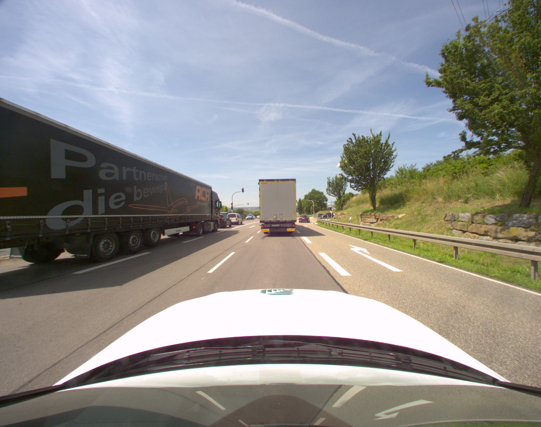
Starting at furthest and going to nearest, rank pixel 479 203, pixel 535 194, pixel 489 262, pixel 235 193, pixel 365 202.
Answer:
pixel 235 193
pixel 365 202
pixel 479 203
pixel 535 194
pixel 489 262

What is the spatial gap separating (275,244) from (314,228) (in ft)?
43.1

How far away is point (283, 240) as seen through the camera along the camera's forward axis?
1192 centimetres

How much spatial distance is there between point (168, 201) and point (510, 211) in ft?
46.7

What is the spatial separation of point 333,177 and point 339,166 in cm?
1242

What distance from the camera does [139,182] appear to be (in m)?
8.37

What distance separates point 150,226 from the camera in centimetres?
904

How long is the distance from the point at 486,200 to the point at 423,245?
168 inches

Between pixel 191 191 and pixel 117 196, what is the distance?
6.30 meters

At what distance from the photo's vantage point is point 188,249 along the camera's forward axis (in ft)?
29.6

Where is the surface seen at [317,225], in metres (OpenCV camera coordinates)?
(5.91, 1.81, 27.52)

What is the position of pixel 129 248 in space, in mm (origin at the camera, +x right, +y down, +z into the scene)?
(-5549, 1351, 7781)

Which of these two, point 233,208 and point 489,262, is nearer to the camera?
point 489,262

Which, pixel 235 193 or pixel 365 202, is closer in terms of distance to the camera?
pixel 365 202

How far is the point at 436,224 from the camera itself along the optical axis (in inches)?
435

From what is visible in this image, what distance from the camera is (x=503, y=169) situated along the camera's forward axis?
38.7 ft

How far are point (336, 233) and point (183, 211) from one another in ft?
37.3

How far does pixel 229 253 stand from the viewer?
796 centimetres

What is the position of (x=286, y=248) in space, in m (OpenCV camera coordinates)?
(0.54, 1.60, 9.03)

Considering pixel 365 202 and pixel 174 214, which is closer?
pixel 174 214

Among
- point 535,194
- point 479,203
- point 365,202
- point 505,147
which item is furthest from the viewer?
point 365,202

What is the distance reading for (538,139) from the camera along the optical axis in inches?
254

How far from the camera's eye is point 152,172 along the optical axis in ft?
29.7
